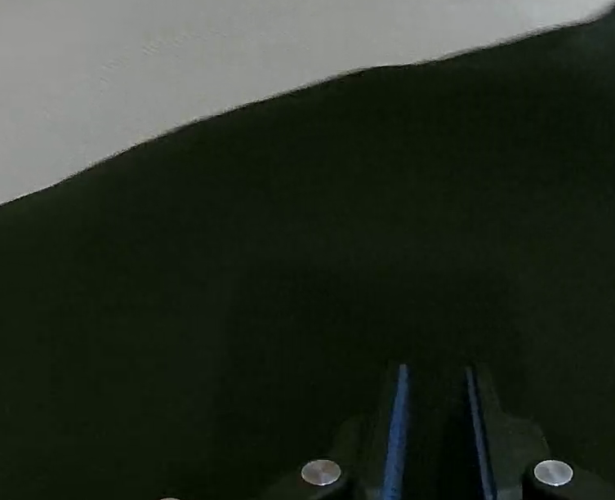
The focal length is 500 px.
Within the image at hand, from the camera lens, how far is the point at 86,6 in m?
0.262

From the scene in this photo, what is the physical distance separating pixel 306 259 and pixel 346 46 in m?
0.135

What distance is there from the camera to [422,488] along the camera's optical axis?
0.122 meters

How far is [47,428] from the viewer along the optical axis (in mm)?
133

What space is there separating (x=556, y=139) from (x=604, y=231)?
0.051 metres

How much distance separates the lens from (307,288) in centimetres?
16.2

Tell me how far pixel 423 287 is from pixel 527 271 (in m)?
0.040

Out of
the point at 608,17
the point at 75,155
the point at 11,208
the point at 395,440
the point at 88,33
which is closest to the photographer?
the point at 395,440

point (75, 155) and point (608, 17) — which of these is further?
point (608, 17)

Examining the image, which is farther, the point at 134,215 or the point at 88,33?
the point at 88,33

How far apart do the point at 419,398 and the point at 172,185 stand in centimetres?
11.4

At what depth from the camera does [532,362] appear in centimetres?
14.8

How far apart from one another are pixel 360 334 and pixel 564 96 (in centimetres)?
16.9

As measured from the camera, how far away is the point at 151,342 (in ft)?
0.494

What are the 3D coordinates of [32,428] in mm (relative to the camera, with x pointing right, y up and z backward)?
(-88, -53, -133)

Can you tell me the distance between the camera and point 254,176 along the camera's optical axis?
7.31 inches

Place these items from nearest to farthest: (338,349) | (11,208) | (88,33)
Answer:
(338,349) < (11,208) < (88,33)

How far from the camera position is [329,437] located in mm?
134

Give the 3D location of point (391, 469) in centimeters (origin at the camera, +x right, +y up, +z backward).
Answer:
(1.3, -3.8, -8.1)

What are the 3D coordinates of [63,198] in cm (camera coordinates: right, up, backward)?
(-9.6, 1.9, -17.8)

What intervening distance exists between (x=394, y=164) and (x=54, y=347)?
0.140 m

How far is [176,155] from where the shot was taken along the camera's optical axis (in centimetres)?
19.1

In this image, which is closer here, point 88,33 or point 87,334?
point 87,334
